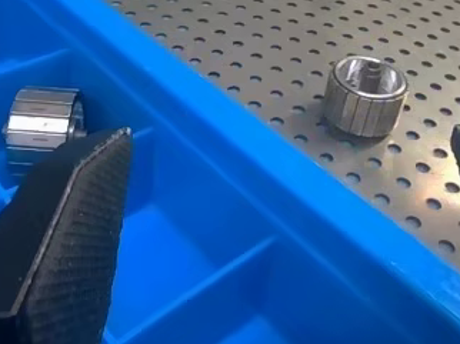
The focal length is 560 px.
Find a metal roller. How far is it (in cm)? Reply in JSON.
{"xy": [367, 90], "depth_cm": 27.1}
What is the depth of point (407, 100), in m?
0.296
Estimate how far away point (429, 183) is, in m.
0.245
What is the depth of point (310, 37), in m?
0.339
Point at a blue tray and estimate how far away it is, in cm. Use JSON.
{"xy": [276, 311], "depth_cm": 16.2}
